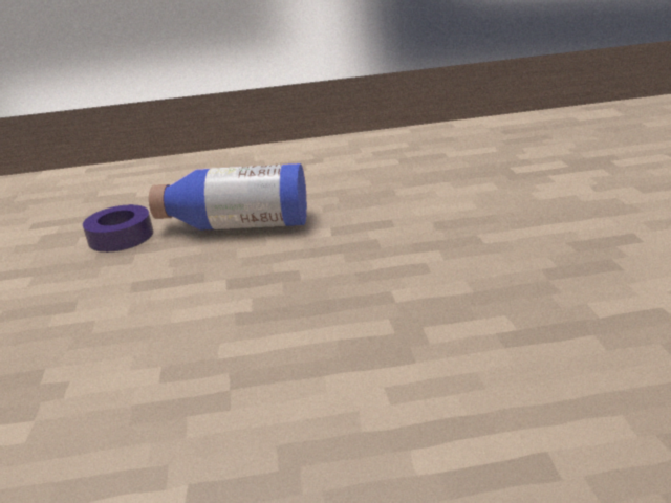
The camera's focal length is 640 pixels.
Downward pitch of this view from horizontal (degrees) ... 28 deg
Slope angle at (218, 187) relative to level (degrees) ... 45 deg
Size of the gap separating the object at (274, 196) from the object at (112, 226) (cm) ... 0.4 centimeters
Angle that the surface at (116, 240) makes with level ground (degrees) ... 90 deg
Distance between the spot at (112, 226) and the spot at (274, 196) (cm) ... 14.1 centimeters
